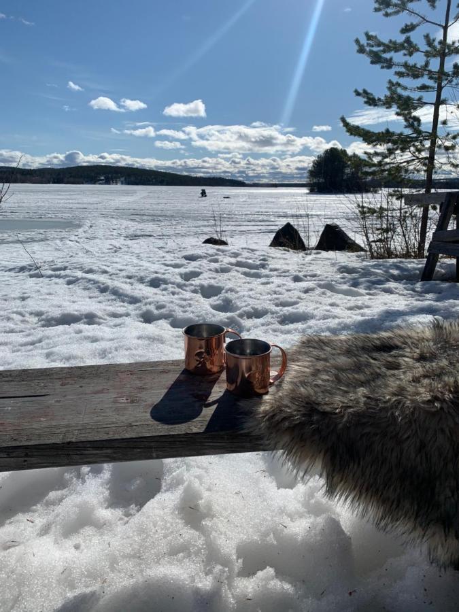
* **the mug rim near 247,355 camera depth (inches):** 32.7
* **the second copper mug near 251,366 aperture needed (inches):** 3.8
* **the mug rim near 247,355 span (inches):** 3.3
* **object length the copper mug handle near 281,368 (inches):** 2.6
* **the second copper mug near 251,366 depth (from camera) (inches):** 32.9
